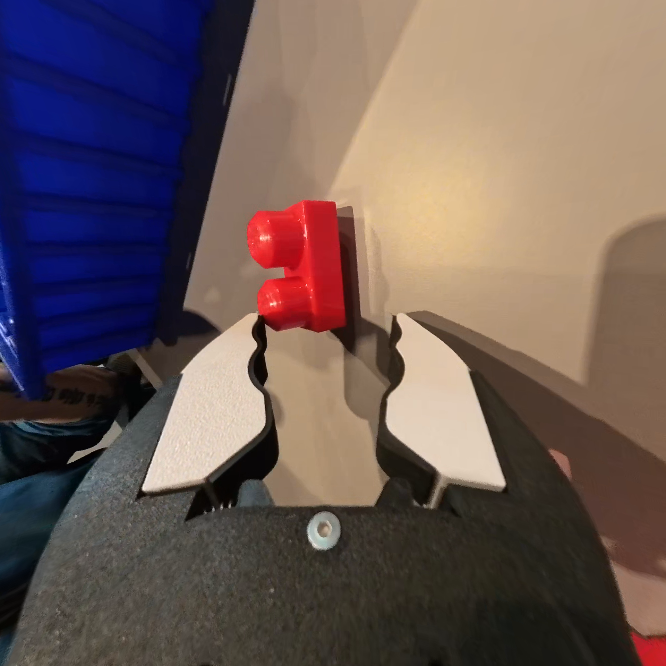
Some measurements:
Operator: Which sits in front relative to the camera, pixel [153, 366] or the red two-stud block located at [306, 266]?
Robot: The red two-stud block located at [306, 266], by the look of it.
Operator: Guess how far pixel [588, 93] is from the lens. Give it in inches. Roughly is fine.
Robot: Pixel [588, 93] sits about 4 in away.
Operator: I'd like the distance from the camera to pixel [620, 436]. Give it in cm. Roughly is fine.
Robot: Approximately 11 cm.
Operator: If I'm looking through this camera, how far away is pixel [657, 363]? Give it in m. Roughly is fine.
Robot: Its depth is about 0.10 m.
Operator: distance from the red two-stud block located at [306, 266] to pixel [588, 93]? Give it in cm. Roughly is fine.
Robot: About 11 cm.
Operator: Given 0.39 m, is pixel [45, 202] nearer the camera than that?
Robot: yes
